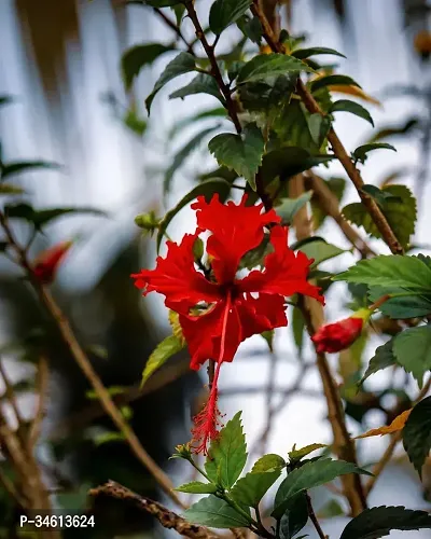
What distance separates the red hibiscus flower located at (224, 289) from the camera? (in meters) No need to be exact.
0.49 meters
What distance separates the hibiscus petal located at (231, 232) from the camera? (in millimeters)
472 millimeters
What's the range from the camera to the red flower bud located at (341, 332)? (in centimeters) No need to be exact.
50 centimeters
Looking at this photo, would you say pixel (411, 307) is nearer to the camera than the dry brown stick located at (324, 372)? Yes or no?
yes
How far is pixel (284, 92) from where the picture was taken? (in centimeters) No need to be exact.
51 centimeters
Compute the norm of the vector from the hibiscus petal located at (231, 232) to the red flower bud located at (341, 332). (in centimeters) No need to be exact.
8 centimeters
